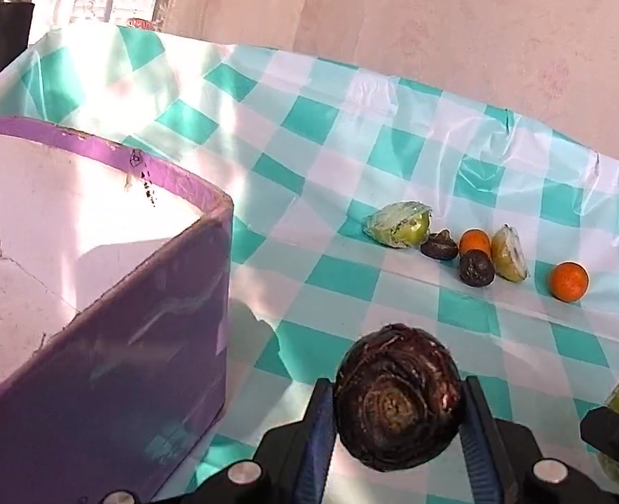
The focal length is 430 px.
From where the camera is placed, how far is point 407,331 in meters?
0.112

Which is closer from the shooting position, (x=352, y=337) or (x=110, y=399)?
(x=110, y=399)

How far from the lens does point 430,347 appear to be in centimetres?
10.7

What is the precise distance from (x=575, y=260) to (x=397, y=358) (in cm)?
44.5

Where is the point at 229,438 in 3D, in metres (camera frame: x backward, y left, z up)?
(-0.209, 0.045, -0.095)

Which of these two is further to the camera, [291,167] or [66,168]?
[291,167]

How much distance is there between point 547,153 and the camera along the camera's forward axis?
1.543 ft

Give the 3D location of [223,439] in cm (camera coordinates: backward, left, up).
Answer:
(-20.8, 4.8, -9.5)

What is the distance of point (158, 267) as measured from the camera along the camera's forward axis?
12.8 cm

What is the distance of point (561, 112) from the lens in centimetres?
77.2

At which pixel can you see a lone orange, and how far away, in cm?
(568,281), 39.4 cm

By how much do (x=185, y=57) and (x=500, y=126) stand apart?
1.249ft

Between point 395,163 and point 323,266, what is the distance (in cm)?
18.8

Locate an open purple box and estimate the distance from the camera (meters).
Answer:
(73, 385), 0.098 meters

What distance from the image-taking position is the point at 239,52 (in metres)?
0.537

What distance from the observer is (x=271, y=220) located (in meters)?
0.423

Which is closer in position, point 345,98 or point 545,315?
point 545,315

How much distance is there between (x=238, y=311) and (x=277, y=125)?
0.904 feet

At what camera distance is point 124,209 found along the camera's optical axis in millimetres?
225
